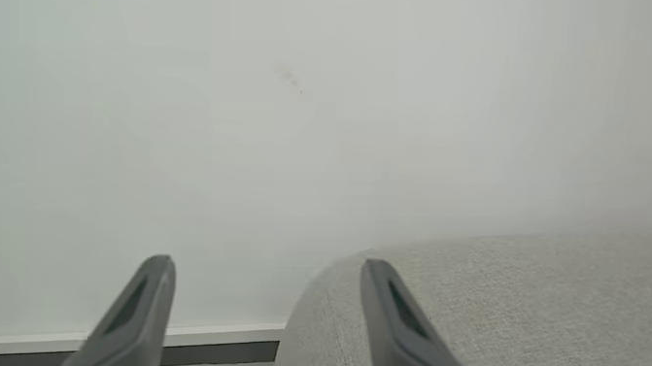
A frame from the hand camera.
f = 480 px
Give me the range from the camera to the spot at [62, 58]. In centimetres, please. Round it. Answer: 51 cm.
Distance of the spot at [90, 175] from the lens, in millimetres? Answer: 569 mm.
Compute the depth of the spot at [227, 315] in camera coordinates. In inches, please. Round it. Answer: 27 in.
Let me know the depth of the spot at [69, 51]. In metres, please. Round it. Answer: 0.51 m.
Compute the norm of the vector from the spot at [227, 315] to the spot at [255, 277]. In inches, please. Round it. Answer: 3 in.
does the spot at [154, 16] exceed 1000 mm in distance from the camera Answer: No.
